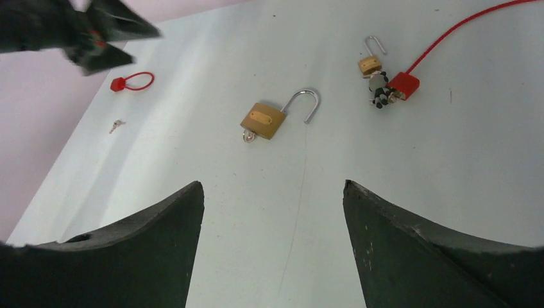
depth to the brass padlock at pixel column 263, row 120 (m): 0.46
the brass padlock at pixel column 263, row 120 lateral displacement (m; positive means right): -0.02
